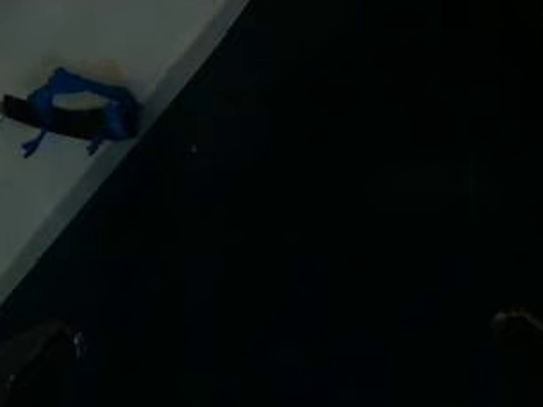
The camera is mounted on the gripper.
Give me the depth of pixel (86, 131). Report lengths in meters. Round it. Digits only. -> 0.47
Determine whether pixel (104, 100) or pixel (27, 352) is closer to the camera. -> pixel (27, 352)
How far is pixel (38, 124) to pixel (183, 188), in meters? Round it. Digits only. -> 0.11
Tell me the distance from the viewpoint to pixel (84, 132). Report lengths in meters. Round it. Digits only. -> 0.47
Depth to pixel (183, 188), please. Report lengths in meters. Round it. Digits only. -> 0.47
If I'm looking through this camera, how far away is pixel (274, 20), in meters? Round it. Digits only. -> 0.44
